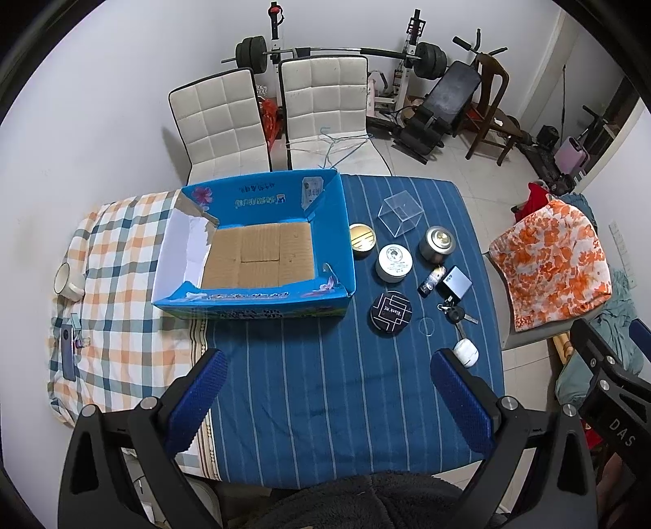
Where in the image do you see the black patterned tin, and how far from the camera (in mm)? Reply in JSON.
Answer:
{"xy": [391, 314], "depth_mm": 458}

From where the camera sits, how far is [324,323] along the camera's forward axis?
1.557 ft

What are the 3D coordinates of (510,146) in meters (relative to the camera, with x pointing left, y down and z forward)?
(-1.664, -1.192, 1.574)

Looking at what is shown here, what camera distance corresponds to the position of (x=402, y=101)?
1.71m

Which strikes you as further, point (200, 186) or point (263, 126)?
point (263, 126)

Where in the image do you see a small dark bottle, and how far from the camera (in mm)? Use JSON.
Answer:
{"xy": [430, 281], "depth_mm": 504}

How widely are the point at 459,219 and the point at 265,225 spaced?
49.5cm

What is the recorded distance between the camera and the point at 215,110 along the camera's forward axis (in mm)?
888

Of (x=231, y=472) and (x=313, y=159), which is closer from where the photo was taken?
(x=231, y=472)

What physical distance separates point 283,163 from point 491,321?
119.9 centimetres

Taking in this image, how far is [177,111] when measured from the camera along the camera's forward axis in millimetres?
811

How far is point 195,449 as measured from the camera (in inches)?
14.11

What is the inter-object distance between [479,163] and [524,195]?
0.54 meters

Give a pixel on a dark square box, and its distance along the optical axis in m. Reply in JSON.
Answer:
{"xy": [455, 283], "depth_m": 0.483}

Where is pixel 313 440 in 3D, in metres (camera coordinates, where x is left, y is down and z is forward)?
(0.025, 0.298, 0.387)

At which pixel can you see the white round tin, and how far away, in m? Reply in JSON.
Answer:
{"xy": [394, 260], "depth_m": 0.489}

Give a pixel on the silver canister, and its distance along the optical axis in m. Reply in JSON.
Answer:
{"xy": [438, 243], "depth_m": 0.494}

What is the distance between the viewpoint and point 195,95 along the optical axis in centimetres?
77.9

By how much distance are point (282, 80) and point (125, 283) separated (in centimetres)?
102.7

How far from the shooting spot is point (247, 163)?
3.519 ft

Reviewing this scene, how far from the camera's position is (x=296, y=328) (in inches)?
18.45

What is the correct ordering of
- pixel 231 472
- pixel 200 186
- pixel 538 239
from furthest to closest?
pixel 538 239 → pixel 200 186 → pixel 231 472

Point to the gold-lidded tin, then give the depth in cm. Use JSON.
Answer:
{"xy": [361, 238], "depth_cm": 52.1}
